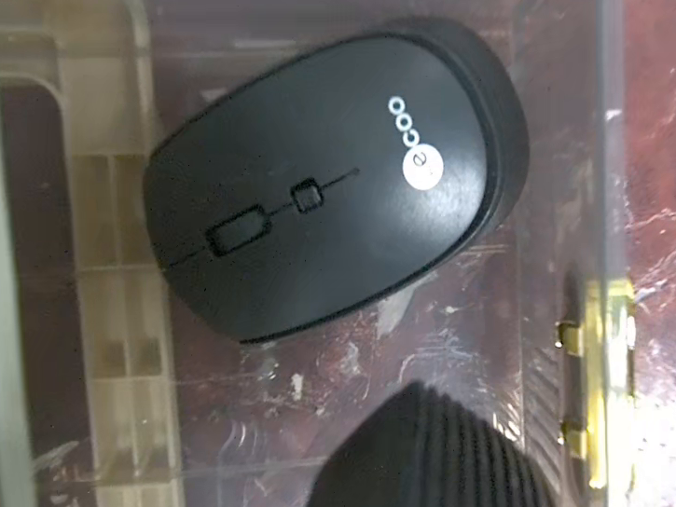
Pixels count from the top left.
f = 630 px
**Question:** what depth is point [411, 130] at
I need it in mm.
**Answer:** Roughly 143 millimetres

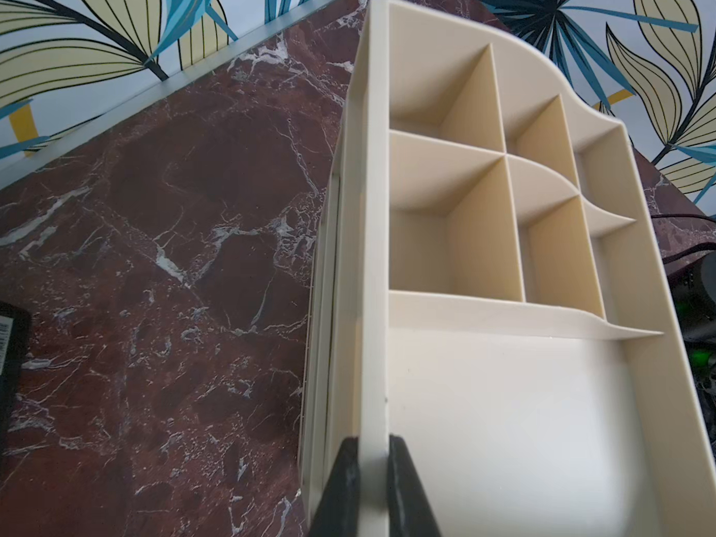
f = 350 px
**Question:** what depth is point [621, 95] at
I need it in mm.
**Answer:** Roughly 577 millimetres

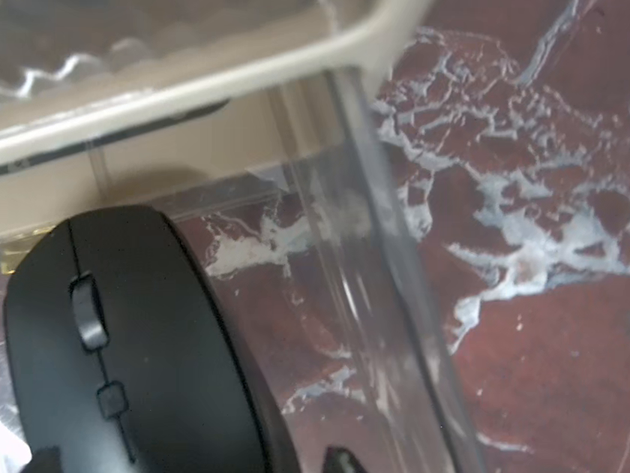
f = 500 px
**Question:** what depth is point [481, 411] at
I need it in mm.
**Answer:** Roughly 232 millimetres

